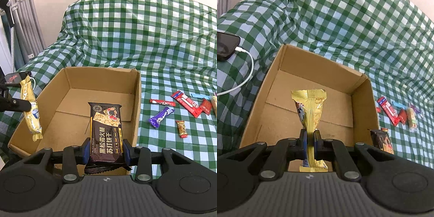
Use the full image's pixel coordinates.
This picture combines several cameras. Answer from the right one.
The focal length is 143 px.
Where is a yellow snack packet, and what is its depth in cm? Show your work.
Pixel: (310, 110)
Edge pixels: (308, 89), (312, 167)
Span in the image = sqrt((312 - 308)**2 + (167 - 89)**2) = 78 px
Actual span ~ 8.4 cm
Depth = focal length * actual span / span in the image = 143 * 8.4 / 78 = 15.4 cm
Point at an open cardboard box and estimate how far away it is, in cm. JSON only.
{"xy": [364, 104], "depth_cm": 39.7}
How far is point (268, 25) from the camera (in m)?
0.399
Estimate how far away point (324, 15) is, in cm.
55.2
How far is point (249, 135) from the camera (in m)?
0.241
